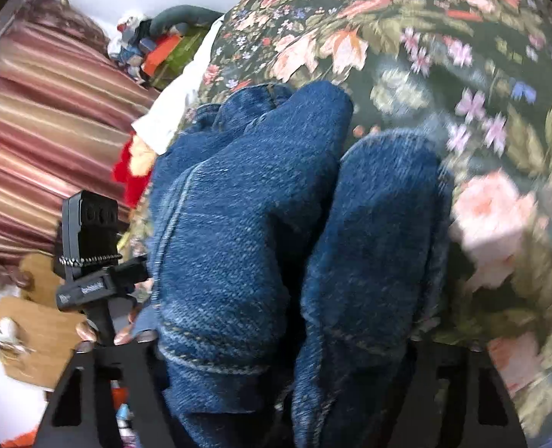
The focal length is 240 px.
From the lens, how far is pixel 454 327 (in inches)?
3.00

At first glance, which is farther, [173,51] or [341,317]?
[173,51]

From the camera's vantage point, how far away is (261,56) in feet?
1.04

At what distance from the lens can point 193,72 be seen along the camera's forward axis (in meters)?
0.51

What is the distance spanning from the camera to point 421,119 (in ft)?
0.27

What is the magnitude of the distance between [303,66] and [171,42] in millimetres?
1504

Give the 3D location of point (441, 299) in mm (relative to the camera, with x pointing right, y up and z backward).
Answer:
(73, -33, -81)

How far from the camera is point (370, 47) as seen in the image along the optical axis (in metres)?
0.09

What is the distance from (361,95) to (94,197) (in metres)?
0.26

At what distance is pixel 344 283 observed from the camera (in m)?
0.06

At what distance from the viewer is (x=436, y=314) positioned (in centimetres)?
8.3

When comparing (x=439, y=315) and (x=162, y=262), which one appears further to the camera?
(x=439, y=315)

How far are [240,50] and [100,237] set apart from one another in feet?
1.30

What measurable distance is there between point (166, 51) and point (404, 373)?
162.3cm

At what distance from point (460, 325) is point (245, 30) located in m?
0.54

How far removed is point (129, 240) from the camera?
385mm

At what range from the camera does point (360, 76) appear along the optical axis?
0.333 ft

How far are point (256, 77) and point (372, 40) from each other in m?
0.26

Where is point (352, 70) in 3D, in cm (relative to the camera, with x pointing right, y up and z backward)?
(4.2, 8.5, -10.5)

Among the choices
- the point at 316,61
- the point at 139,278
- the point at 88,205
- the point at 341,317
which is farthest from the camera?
the point at 88,205

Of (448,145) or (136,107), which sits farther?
(136,107)

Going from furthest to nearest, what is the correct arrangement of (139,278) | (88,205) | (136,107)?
(136,107), (88,205), (139,278)

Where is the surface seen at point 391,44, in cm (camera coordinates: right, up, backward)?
(5.8, 9.1, -8.2)
